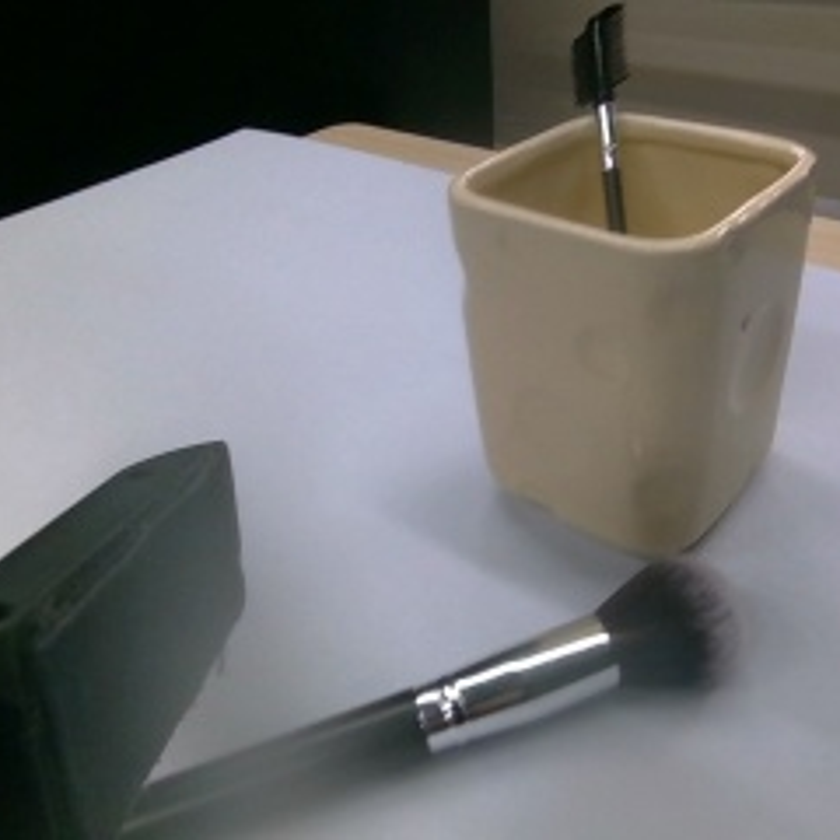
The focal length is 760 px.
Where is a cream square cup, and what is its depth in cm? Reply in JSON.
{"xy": [628, 320], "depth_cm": 18.1}
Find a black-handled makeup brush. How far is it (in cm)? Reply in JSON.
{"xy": [488, 694], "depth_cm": 18.8}
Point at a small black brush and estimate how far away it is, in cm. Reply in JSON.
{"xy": [600, 96], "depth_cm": 23.6}
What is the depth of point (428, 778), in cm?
18.8
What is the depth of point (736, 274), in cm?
18.2
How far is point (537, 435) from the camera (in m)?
0.227
